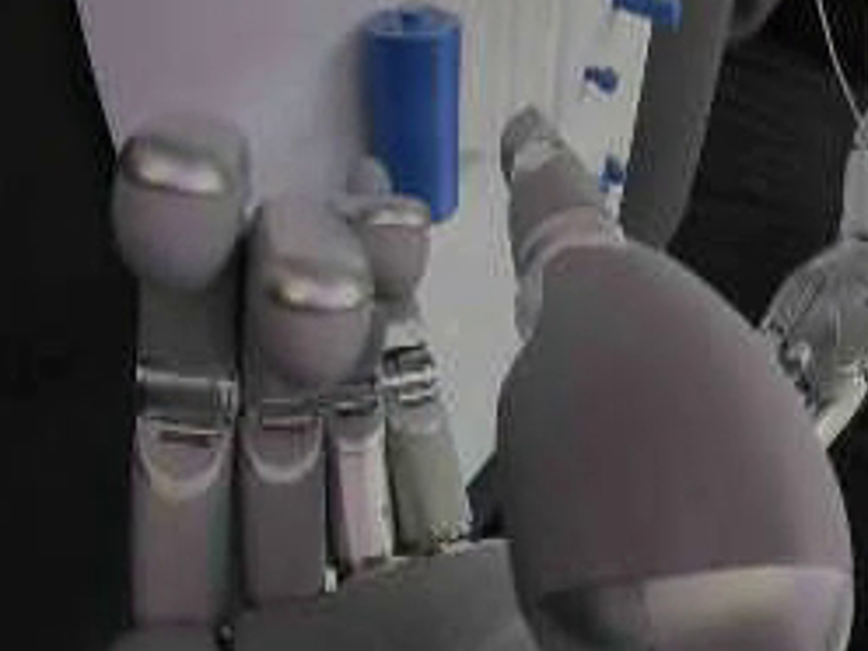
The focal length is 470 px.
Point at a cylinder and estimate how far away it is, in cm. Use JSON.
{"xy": [411, 85], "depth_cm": 14.6}
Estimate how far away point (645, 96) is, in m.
0.416
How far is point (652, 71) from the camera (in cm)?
41.1
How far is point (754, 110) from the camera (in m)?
1.855
